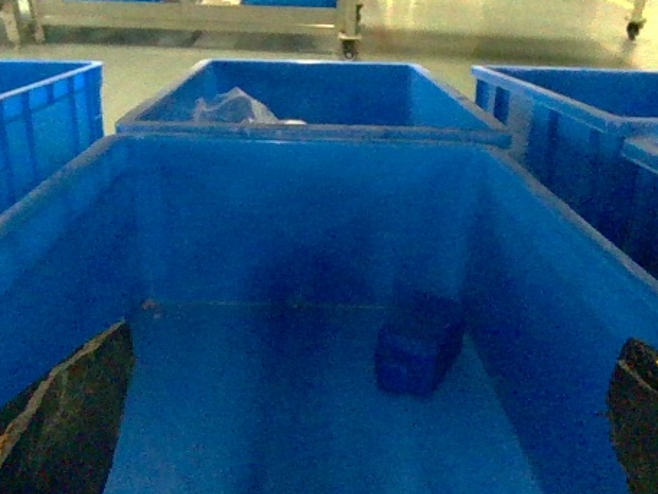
The real-world distance between the spot at pixel (2, 442) and the spot at pixel (489, 367) is approximately 406 mm.
The estimated distance from the spot at pixel (194, 397) to the spot at pixel (459, 467) is 188 mm.
The distance between the lens and the spot at pixel (32, 412) is 75 mm.
